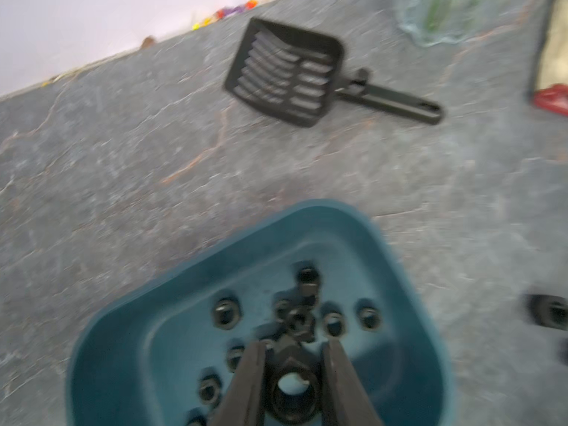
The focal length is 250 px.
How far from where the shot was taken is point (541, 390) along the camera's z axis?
0.19m

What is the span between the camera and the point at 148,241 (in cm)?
27.0

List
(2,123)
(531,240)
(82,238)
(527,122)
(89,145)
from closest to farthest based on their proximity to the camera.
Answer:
1. (531,240)
2. (527,122)
3. (82,238)
4. (89,145)
5. (2,123)

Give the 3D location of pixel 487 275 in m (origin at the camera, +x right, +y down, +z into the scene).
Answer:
(0.180, 0.051, 0.218)

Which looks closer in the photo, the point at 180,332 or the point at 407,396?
the point at 407,396

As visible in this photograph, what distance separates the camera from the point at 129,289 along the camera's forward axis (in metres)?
0.26

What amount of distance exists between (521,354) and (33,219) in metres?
0.51

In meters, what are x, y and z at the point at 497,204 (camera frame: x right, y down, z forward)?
(0.201, -0.008, 0.232)

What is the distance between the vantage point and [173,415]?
0.730 feet

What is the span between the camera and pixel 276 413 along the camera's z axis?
7.7cm

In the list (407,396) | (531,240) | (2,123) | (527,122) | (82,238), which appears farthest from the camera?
(2,123)

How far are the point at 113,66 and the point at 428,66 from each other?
39.9cm

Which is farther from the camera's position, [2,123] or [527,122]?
[2,123]

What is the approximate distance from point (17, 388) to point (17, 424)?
0.097 ft

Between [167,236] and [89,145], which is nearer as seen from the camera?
[167,236]

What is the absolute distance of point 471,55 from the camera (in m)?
0.27

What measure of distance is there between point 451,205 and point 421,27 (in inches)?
7.46

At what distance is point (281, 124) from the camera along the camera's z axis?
0.930 ft

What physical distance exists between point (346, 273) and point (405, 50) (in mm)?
250

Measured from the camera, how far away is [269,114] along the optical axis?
0.27 metres

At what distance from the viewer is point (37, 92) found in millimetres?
348

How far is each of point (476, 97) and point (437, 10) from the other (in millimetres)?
93

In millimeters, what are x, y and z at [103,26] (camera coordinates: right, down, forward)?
(-239, -230, 332)
